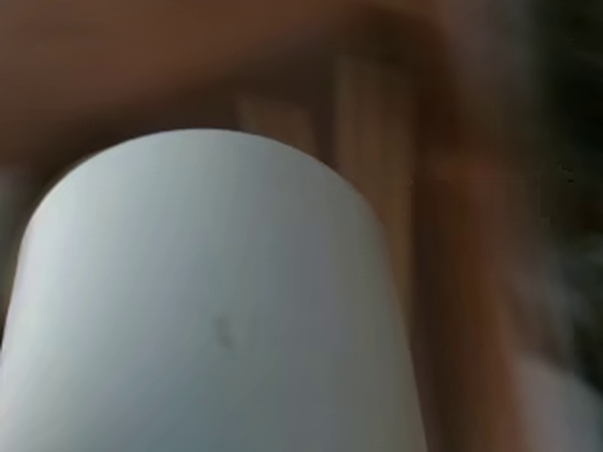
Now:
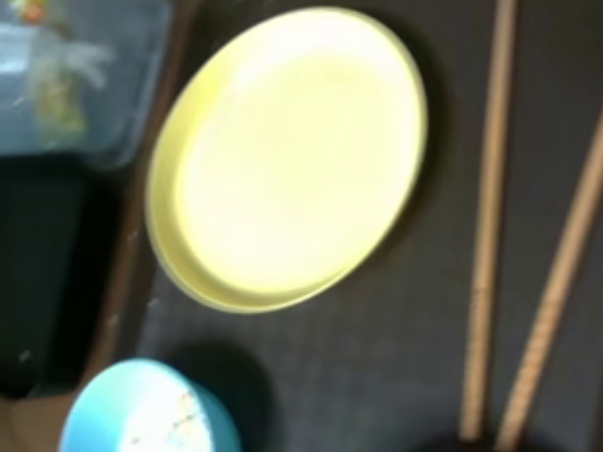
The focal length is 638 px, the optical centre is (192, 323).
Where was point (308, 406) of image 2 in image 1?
out of view
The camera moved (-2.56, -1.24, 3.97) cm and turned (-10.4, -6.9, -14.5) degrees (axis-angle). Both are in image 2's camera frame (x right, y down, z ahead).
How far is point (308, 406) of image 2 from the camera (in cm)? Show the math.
In image 1: out of view, so can't triangulate
Depth ≈ 35.3 cm
